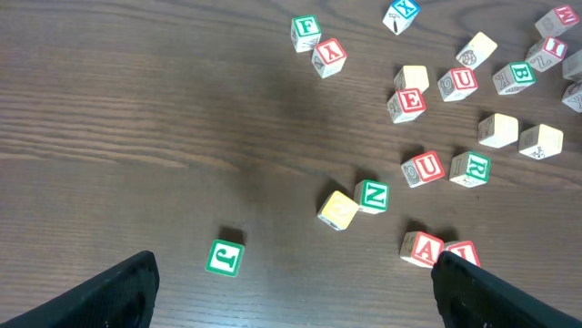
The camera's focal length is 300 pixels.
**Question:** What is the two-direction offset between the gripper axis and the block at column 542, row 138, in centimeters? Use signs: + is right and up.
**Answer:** (30.2, -5.5)

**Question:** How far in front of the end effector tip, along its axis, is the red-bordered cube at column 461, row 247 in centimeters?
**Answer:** 16.9

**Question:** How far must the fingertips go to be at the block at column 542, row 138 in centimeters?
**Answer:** 40.4

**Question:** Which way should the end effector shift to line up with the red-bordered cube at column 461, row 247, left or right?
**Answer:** right

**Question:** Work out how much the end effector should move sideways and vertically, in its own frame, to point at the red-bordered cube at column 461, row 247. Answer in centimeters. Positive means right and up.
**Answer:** (17.7, -14.2)

